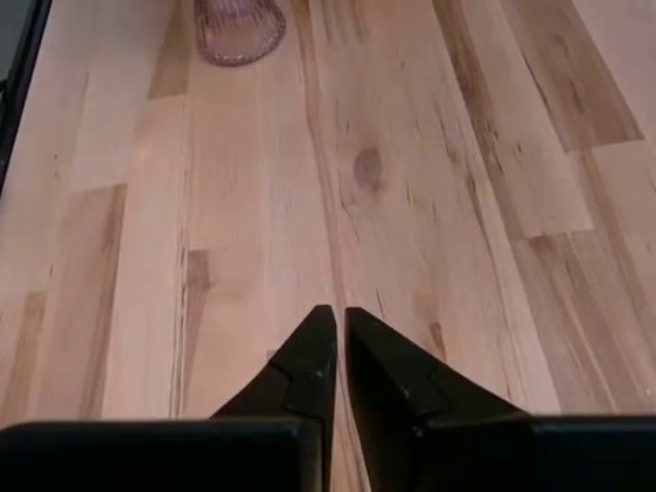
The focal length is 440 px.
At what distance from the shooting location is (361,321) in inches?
3.77

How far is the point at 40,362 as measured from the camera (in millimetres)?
238

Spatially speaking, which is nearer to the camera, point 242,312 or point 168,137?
point 242,312

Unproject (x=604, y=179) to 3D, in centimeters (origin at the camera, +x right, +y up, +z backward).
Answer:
(15.1, 3.6, -24.9)

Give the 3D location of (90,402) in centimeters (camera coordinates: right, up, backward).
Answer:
(-12.5, -8.2, -22.6)

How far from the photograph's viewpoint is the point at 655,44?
28.6 centimetres

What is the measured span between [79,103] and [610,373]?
37.5 cm

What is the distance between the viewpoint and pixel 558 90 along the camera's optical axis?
0.915 feet

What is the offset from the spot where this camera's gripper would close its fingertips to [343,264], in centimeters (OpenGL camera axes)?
(0.3, 0.9, -13.5)

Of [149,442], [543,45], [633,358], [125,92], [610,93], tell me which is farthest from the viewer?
[125,92]

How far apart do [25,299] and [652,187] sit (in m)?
0.360

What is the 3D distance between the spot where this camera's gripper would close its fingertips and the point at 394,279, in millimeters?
132

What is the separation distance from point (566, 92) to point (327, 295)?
193mm

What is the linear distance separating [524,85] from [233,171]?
19.0 cm

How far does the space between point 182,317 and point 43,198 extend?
14.1 centimetres

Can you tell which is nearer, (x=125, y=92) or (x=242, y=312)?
(x=242, y=312)

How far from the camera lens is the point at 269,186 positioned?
0.272m

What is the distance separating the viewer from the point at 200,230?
264 mm

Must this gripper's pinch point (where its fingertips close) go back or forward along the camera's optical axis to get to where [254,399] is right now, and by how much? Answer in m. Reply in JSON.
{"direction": "back", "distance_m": 0.048}

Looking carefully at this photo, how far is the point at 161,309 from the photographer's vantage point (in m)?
0.244

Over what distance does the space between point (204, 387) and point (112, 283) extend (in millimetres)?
87

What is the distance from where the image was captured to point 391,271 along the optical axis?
0.240 m

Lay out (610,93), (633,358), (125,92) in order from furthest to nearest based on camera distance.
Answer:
(125,92) → (610,93) → (633,358)

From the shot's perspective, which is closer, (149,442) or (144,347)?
(149,442)

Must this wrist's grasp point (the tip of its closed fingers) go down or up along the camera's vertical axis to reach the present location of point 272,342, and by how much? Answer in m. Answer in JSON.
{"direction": "down", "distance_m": 0.031}

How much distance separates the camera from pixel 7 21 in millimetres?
381

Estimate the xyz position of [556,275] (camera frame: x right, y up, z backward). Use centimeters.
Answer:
(11.5, -1.5, -22.9)
